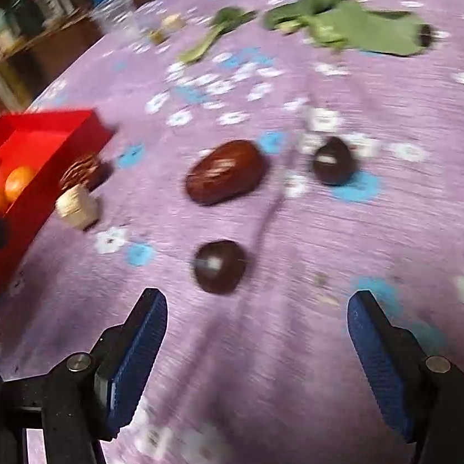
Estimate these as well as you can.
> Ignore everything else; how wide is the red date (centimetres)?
3.2cm
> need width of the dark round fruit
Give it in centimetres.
2.6cm
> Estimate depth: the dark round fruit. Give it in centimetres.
15.6cm
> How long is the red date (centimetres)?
5.0cm
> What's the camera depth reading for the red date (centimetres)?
19.3cm
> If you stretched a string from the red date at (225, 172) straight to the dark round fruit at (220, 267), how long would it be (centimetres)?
6.0cm
